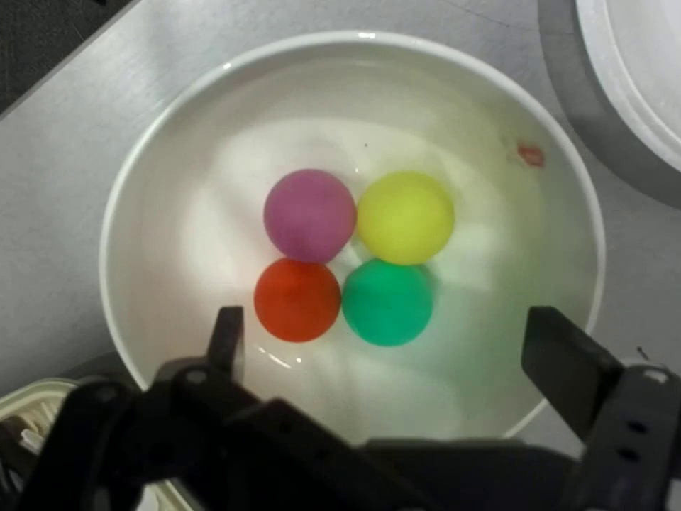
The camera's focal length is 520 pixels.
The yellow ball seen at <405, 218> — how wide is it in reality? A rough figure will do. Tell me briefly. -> Probably around 4 centimetres.
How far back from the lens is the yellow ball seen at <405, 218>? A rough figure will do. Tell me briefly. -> 21 centimetres from the camera.
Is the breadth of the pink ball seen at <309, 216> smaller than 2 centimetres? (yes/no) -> no
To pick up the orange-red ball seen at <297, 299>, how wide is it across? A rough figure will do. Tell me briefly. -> It's about 4 centimetres across.
